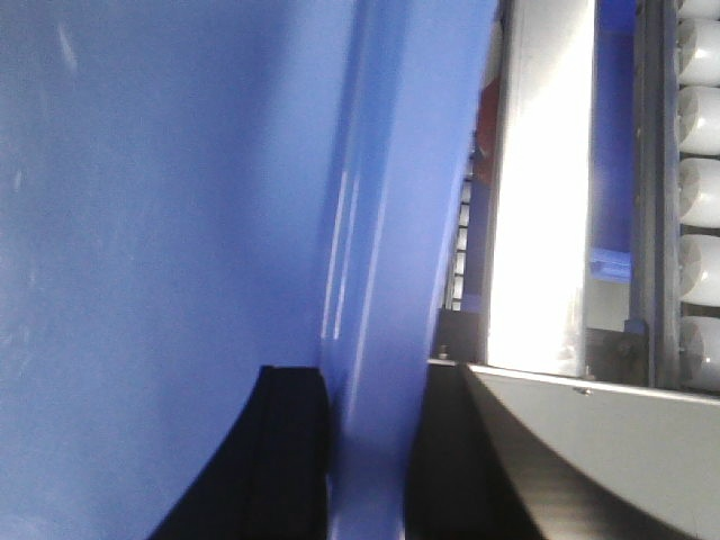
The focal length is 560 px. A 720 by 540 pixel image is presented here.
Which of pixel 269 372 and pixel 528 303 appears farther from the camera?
pixel 528 303

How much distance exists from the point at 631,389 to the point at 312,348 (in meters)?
0.148

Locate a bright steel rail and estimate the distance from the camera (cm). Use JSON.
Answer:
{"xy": [539, 191], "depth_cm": 22.5}

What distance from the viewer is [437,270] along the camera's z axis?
9.0 centimetres

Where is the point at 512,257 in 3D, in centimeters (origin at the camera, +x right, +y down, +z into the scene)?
(6.1, 0.2, 22.2)

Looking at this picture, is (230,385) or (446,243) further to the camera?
(230,385)

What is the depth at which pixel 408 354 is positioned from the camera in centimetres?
9.0

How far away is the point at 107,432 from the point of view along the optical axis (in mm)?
175

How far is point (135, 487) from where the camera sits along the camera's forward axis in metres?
0.177

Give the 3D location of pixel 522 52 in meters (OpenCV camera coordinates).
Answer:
(0.068, -0.084, 0.234)

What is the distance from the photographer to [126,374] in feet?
0.573

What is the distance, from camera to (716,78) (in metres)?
0.258

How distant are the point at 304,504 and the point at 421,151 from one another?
0.054m

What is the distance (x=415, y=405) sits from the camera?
3.55 inches

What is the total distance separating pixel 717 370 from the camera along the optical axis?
0.225 meters

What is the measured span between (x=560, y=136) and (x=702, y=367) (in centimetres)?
11.0

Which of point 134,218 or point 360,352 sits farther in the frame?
point 134,218

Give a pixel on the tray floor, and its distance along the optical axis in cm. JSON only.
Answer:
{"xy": [169, 203], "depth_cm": 17.3}

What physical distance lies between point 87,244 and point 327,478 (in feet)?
0.389
